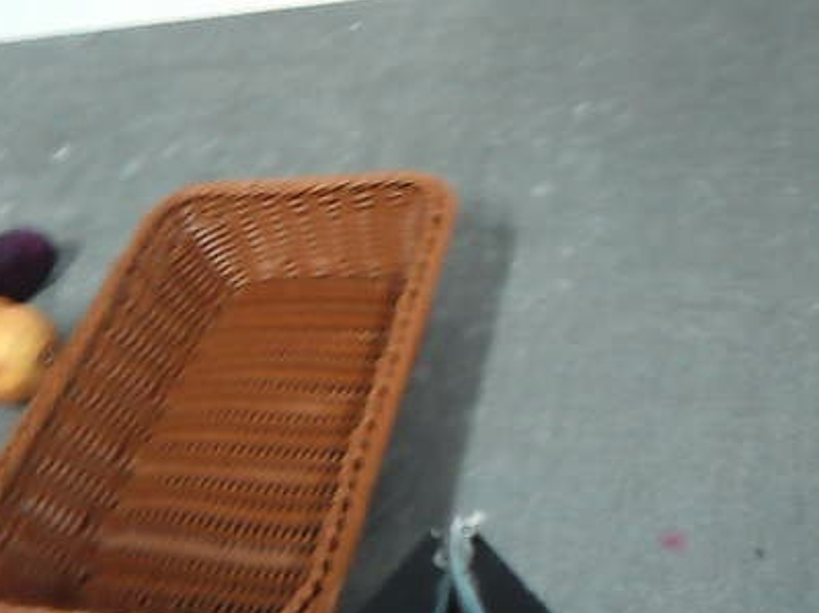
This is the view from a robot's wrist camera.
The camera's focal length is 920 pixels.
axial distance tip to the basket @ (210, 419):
346 millimetres
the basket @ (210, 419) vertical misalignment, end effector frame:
down 133 millimetres
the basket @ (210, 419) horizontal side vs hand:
left
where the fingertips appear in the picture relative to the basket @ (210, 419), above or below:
below
